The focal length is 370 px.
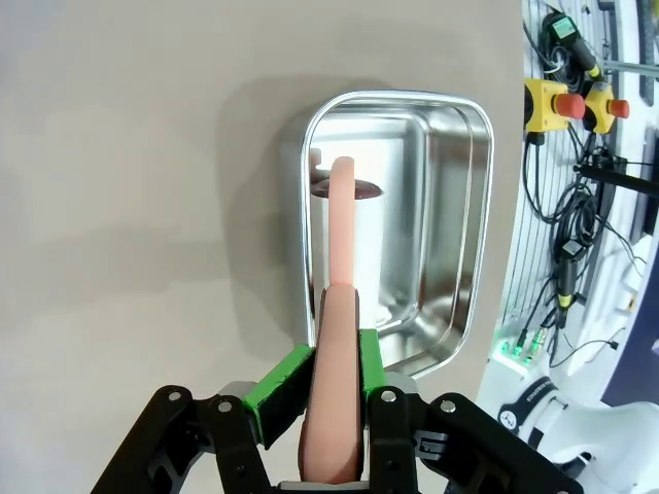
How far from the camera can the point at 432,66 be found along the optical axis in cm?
23.5

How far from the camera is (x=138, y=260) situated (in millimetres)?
191

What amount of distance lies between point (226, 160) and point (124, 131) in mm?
59

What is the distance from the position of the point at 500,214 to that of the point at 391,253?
0.130m

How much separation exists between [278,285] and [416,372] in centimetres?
11.3

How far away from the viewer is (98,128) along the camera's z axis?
157 millimetres

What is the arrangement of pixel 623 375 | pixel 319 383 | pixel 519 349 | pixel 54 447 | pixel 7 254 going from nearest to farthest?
1. pixel 319 383
2. pixel 7 254
3. pixel 54 447
4. pixel 519 349
5. pixel 623 375

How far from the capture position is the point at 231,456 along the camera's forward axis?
0.079m

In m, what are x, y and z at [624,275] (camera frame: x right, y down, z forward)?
(0.851, 0.065, 0.838)

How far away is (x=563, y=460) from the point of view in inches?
18.14

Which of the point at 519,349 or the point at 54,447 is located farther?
the point at 519,349

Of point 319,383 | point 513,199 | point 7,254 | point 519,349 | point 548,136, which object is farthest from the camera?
point 519,349

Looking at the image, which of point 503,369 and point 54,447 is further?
point 503,369

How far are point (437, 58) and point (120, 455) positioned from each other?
0.280m

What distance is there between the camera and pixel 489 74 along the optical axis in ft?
0.859

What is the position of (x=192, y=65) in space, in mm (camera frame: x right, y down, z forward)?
(-72, -98, 169)

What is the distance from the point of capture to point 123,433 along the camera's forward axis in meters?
0.218

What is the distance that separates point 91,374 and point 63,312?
4.6 cm

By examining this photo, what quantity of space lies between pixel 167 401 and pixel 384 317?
0.211m

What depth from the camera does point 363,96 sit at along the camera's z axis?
0.159m

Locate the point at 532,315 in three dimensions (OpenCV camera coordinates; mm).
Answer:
(377, 116, 616)

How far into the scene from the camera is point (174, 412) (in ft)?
0.305

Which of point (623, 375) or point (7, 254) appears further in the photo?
point (623, 375)
